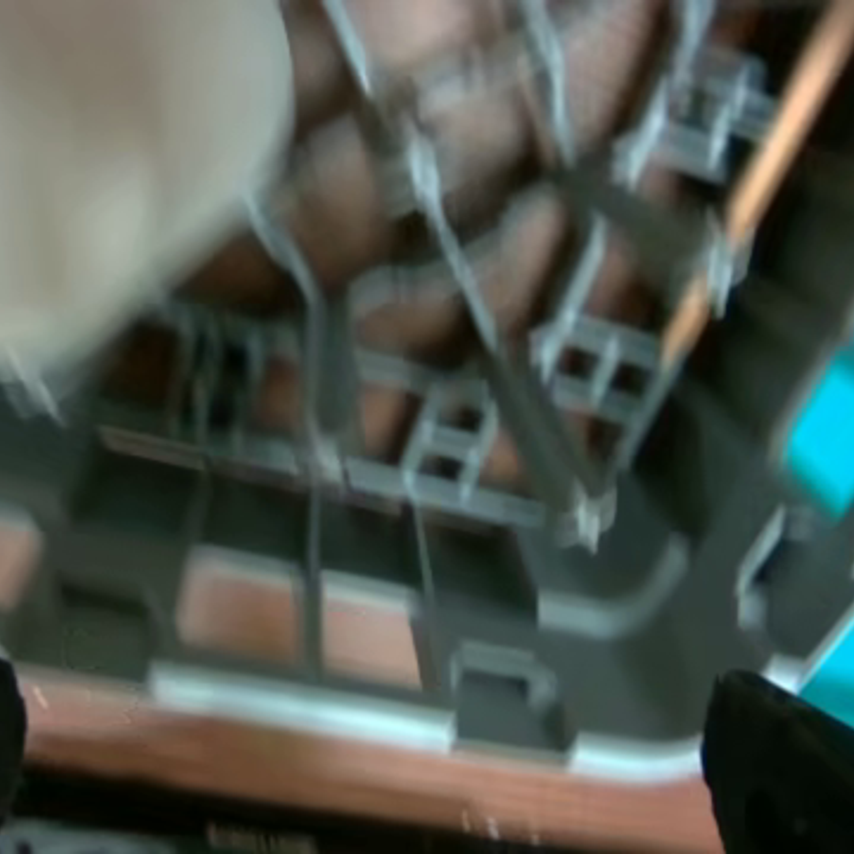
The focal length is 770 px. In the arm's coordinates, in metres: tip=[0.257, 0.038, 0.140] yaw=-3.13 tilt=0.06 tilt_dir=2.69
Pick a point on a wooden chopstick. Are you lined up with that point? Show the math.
Wooden chopstick: pixel (772, 176)
Where the gripper would land: (338, 335)
Gap right in the picture: about 0.107 m
Gap up in the picture: about 0.043 m
Picture right, in the arm's axes = (cos(yaw), sin(yaw)) = (cos(-3.13), sin(-3.13)) = (-1.000, -0.012)
Picture up, in the arm's axes = (-sin(yaw), cos(yaw)) = (0.012, -1.000)
Move = gap right * picture right + gap up * picture up = 0.107 * (-1.000, -0.012) + 0.043 * (0.012, -1.000) = (-0.106, -0.044) m
Target = tip + move = (0.257, 0.038) + (-0.106, -0.044) = (0.151, -0.006) m
Length of the move = sqrt((-0.106)^2 + (-0.044)^2) = 0.115 m
Lined up (within 0.02 m)? 0.115 >= 0.02, so no
